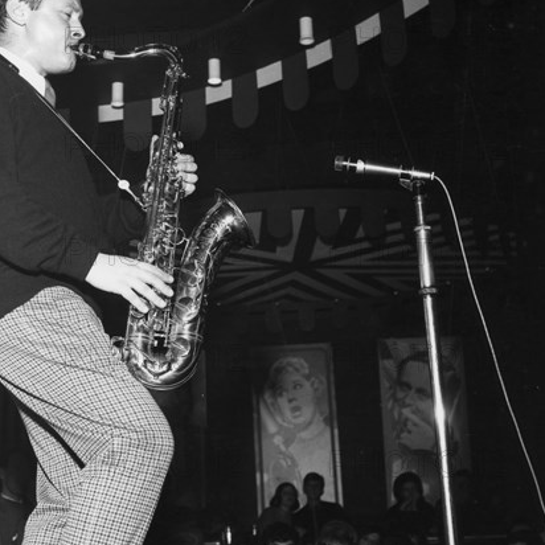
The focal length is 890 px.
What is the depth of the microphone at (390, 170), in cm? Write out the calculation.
Edges: (333, 163), (435, 176)
True size across the line of sight ≈ 32.6 cm
Size in pixels = √((435 − 333)² + (176 − 163)²) = 103 px
Distance = focal length × true size / size in pixels = 890 × 32.6 / 103 = 281.7 cm
